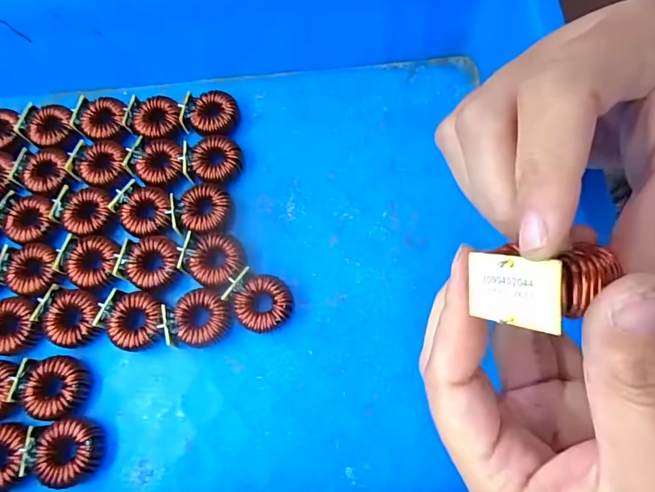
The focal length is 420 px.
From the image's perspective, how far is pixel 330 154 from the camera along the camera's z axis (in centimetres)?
30.9

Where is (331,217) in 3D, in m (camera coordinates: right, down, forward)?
(0.003, -0.020, 0.291)

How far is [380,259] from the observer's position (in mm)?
278

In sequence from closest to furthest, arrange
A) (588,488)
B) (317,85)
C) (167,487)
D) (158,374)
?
(588,488), (167,487), (158,374), (317,85)

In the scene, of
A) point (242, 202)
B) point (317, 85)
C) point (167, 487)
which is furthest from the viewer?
point (317, 85)

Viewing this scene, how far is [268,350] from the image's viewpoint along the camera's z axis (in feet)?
0.87

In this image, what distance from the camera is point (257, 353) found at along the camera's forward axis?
10.41 inches

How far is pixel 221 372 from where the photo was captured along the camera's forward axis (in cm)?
26.3

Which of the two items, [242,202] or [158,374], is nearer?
[158,374]

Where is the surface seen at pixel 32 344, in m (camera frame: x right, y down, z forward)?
(-0.191, 0.064, 0.271)

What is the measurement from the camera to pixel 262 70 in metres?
0.33

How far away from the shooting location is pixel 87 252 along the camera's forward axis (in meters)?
0.28

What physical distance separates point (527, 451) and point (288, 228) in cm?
20.0

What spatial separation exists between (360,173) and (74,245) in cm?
20.3

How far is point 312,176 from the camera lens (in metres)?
0.30

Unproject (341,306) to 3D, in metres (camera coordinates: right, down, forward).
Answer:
(0.009, 0.039, 0.271)

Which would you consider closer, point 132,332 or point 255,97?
point 132,332

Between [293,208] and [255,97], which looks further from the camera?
[255,97]

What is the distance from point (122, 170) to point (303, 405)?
208 millimetres

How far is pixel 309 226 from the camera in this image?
0.951 ft

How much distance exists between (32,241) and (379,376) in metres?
0.25

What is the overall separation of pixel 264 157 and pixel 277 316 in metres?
0.12

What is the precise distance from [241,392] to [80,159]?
0.20 meters
